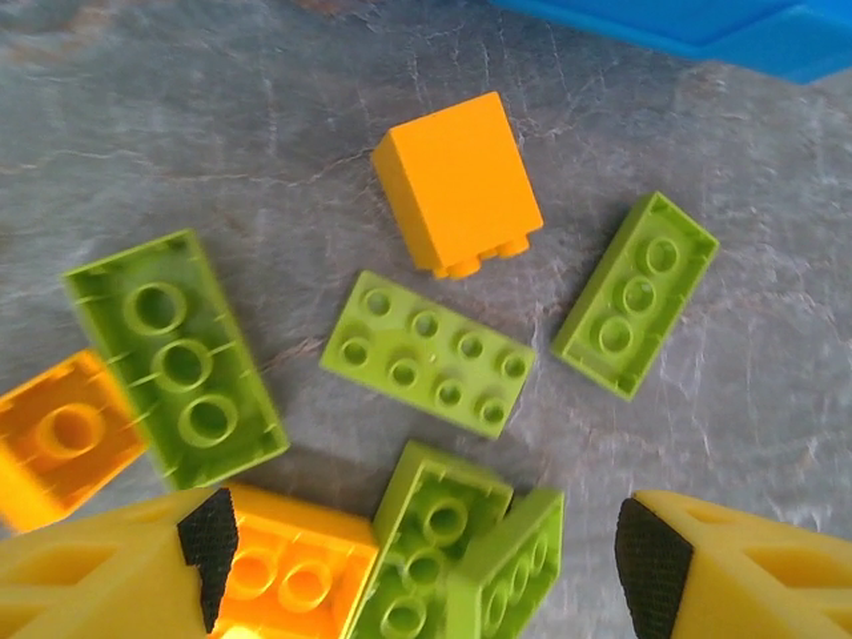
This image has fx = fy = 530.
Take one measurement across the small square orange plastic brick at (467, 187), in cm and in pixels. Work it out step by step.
Real size ≈ 4.0 cm
Endpoints: (394, 214), (523, 168)
Size in pixels = √((523 - 394)² + (214 - 168)²) = 137 px
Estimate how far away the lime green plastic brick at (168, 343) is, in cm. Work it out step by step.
Real size ≈ 6.3 cm
Endpoints: (126, 251), (228, 474)
Size in pixels = √((228 - 126)² + (474 - 251)²) = 245 px
Depth = focal length × real size / size in pixels = 530 × 6.3 / 245 = 13.6 cm
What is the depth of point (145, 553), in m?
0.07
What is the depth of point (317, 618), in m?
0.15
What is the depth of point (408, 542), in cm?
15.7
